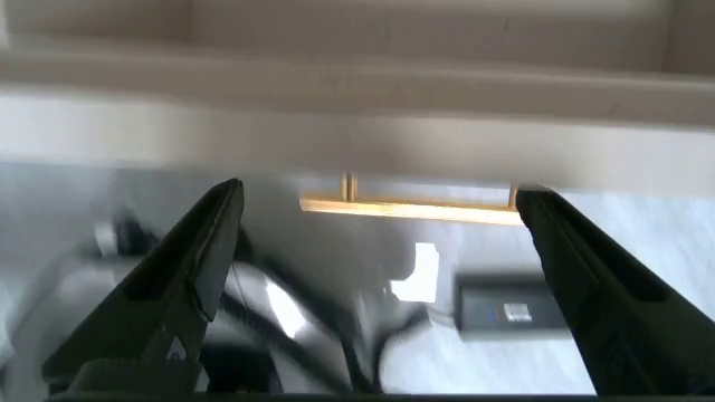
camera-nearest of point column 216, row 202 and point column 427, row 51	Point column 216, row 202.
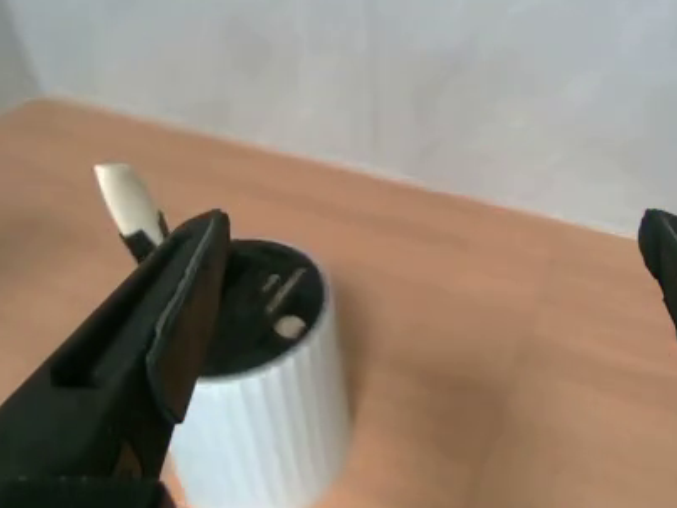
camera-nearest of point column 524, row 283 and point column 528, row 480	Point column 528, row 480.
